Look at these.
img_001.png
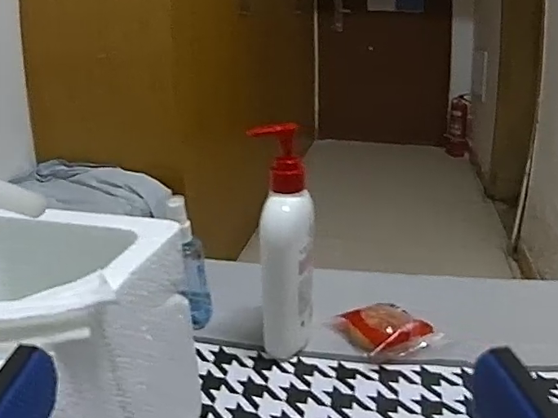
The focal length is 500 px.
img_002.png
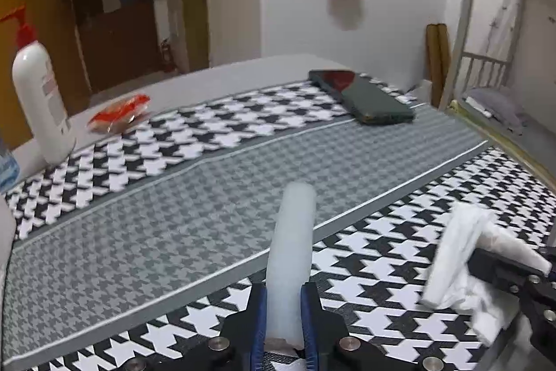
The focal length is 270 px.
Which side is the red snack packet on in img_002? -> left
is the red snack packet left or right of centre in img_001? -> right
